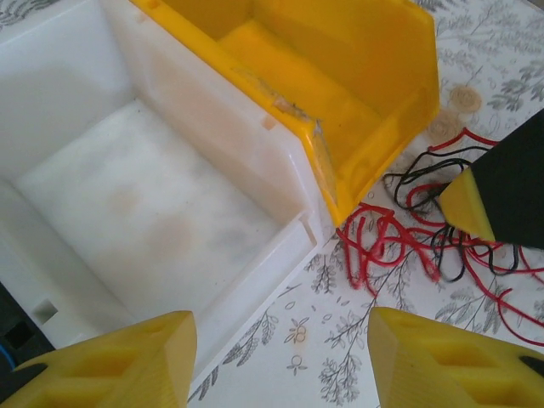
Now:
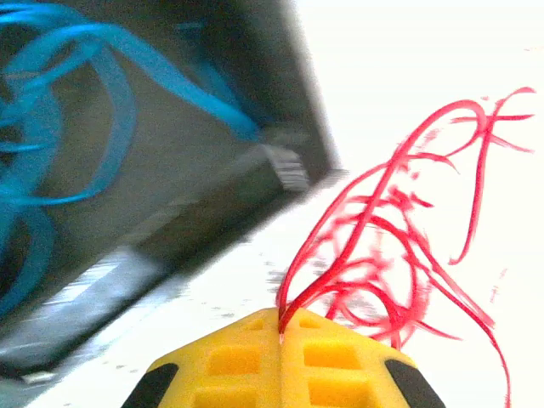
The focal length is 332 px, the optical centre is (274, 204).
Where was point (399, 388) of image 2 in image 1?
on the gripper
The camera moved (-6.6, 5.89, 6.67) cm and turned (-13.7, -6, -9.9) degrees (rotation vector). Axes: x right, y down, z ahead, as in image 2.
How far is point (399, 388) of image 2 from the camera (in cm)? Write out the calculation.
Match in image 1: it moves with the camera, so can't triangulate
Estimated depth ≈ 5.5 cm
